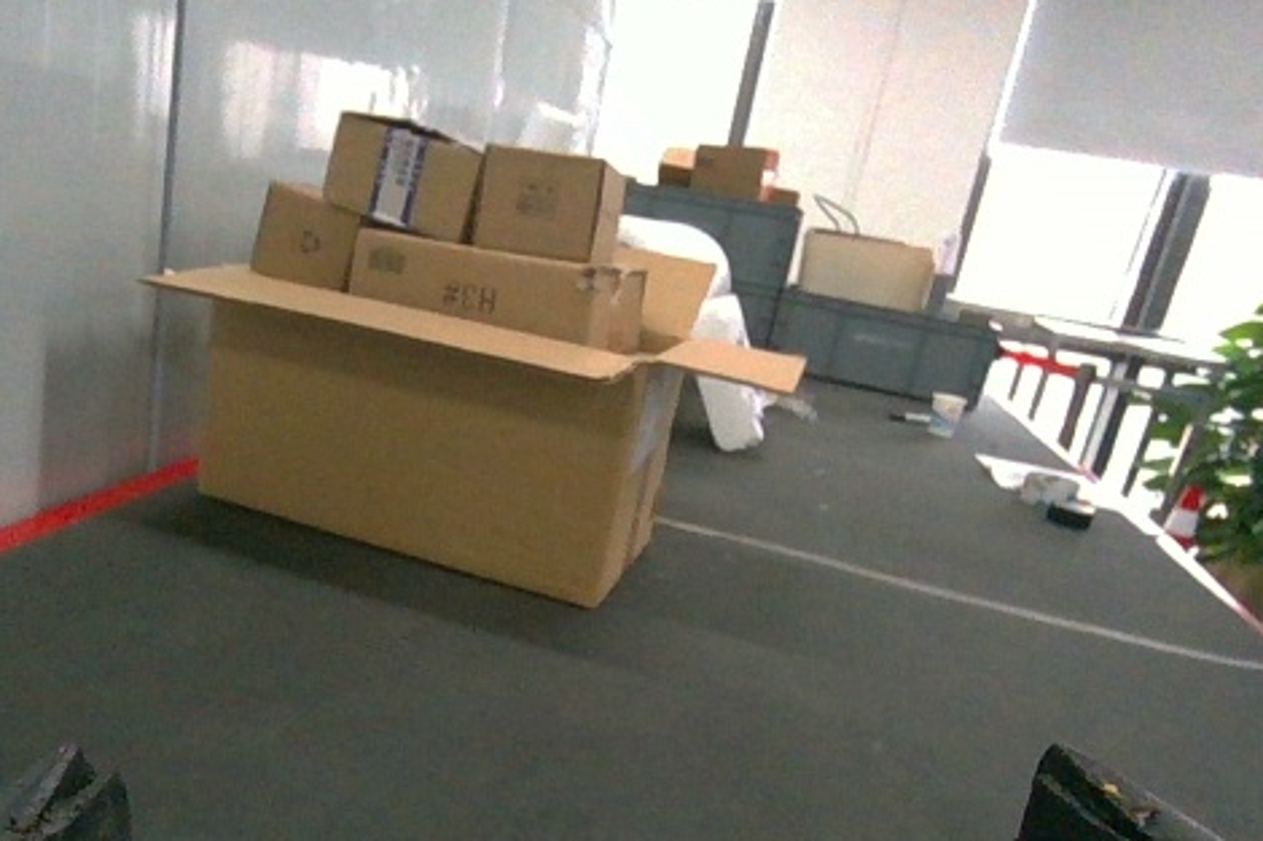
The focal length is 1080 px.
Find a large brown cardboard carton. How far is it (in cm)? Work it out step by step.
Position in the image: (549, 202)
Endpoints: (479, 194), (620, 214)
Size in pixels = √((620 − 479)² + (214 − 194)²) = 142 px
True size ≈ 14.1 cm
Depth = focal length × true size ÷ size in pixels = 1080 × 14.1 ÷ 142 = 107.2 cm
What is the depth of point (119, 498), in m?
1.161
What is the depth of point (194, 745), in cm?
72.7
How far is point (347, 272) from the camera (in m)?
1.105
